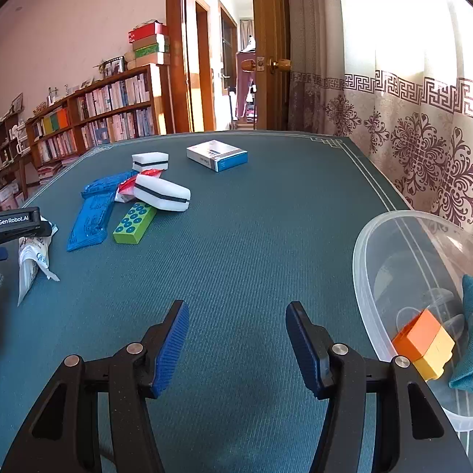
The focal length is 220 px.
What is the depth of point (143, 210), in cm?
24.1
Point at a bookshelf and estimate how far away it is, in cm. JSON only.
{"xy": [72, 135], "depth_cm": 133.1}
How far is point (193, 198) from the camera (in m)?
0.281
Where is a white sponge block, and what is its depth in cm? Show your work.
Position in the image: (163, 194)
Edge pixels: (156, 208), (166, 180)
Apparent span = sqrt((166 - 156)^2 + (208 - 180)^2) = 30 px
Actual span: about 3.1 cm
Depth = focal length * actual span / apparent span = 220 * 3.1 / 30 = 22.7 cm
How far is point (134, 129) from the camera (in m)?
1.312
